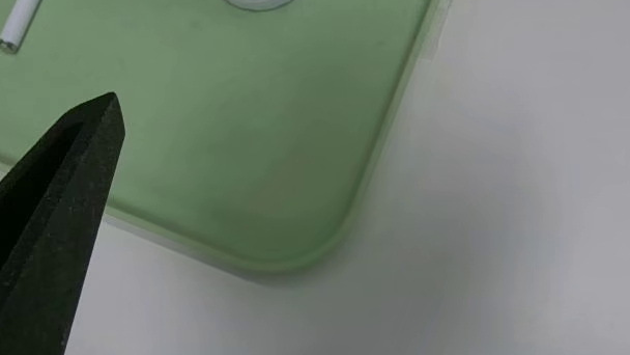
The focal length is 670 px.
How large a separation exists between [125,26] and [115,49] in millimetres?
12

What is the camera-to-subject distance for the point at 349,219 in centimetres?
26.3

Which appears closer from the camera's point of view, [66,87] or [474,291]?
[474,291]

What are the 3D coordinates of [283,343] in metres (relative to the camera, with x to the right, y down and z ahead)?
(-0.012, 0.062, 0.257)

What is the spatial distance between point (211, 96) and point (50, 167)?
195 mm

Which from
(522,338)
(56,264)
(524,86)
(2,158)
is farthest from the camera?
(2,158)

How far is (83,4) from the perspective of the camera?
31.4 cm

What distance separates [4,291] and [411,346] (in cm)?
19.3

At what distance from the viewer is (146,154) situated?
0.941 feet

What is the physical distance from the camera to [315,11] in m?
0.295

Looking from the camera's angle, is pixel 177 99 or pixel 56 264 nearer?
pixel 56 264

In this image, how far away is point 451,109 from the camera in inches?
10.82

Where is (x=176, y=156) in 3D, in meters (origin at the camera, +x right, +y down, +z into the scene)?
(-0.058, -0.009, 0.284)

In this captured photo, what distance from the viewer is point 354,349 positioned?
25.3 centimetres

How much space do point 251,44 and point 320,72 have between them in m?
0.035

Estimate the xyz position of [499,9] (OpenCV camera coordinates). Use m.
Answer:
(0.079, -0.072, 0.285)

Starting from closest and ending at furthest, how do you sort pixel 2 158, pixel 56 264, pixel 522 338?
pixel 56 264 < pixel 522 338 < pixel 2 158

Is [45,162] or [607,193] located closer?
[45,162]

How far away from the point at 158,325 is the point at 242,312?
34 mm

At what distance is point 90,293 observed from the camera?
274mm

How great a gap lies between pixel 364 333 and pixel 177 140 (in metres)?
0.111

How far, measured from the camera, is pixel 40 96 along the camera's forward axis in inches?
11.90

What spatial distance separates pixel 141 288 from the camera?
27.2cm
